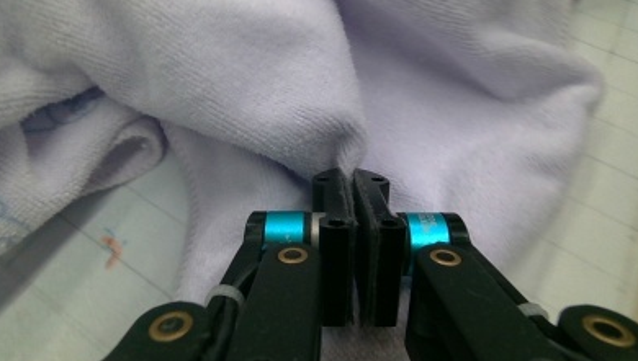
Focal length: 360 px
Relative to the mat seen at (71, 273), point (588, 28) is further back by 0.057 metres.
